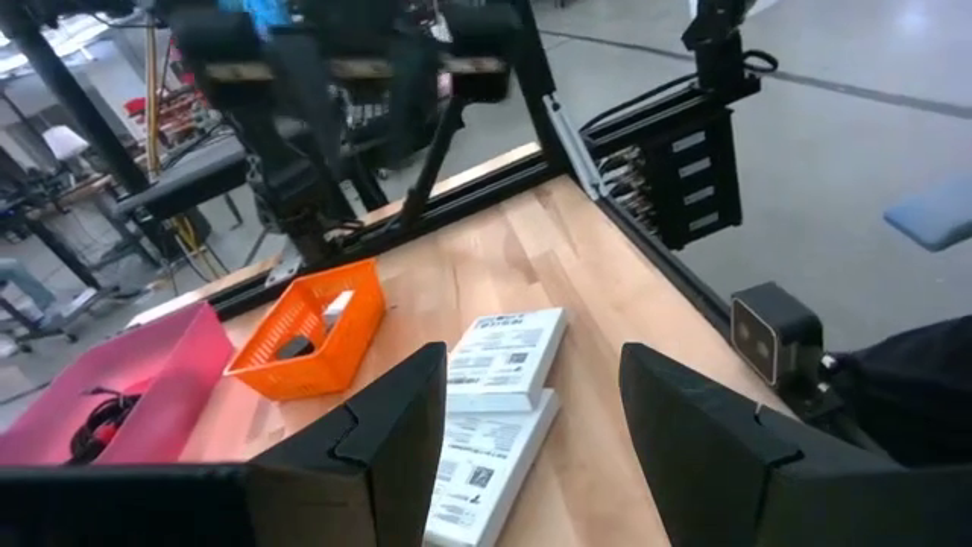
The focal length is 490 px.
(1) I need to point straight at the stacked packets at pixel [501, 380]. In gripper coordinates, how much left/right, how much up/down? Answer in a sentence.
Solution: It's 0.003 m to the left and 0.126 m down in the gripper's frame.
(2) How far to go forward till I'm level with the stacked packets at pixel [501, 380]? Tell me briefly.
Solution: 0.197 m in the pointing direction.
